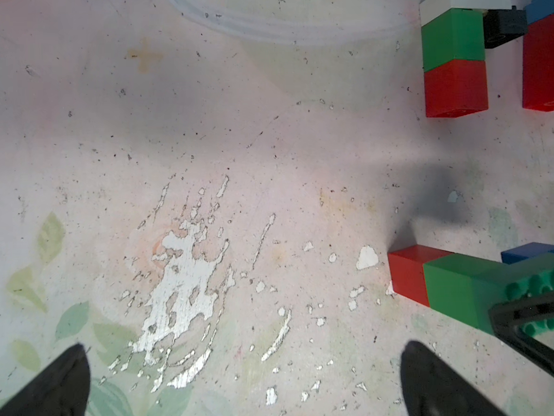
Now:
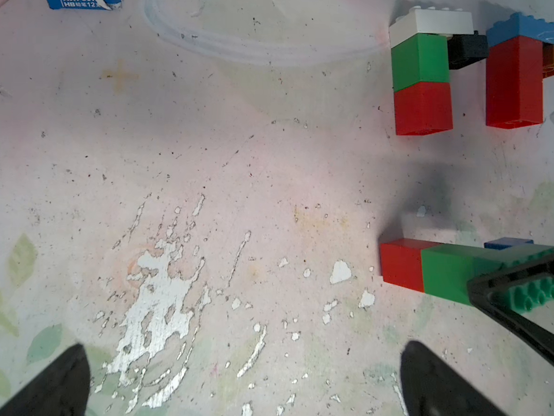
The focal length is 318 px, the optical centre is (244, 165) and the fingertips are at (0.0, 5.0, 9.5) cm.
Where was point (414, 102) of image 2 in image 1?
[446, 82]
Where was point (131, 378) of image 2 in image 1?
[156, 358]
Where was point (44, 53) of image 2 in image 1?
[71, 33]
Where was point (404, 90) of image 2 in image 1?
[435, 69]
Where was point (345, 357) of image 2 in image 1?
[372, 345]
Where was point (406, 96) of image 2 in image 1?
[437, 75]
